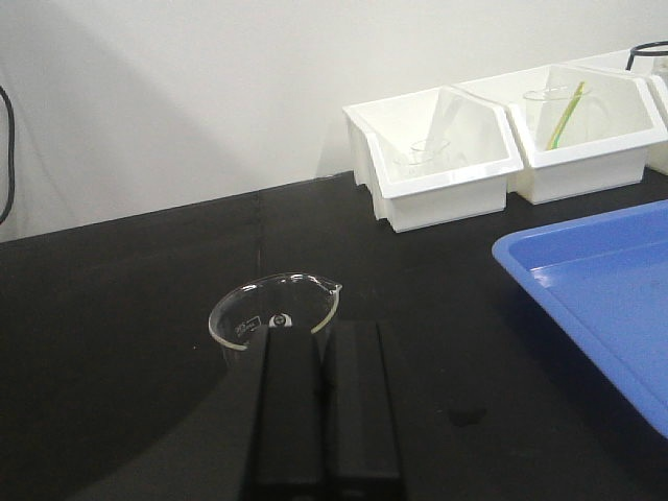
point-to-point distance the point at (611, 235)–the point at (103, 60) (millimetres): 662
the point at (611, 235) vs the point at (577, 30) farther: point at (577, 30)
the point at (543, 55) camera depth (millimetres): 792
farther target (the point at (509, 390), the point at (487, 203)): point at (487, 203)
